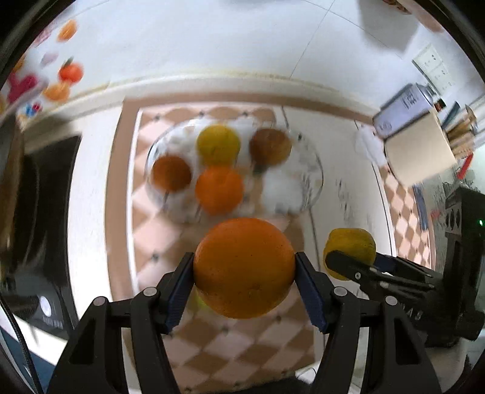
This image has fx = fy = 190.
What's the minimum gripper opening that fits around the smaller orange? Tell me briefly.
Around 6.4 cm across.
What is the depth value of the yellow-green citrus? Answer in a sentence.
That's 15.4 cm.
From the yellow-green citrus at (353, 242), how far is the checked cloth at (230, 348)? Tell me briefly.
Approximately 24.5 cm.
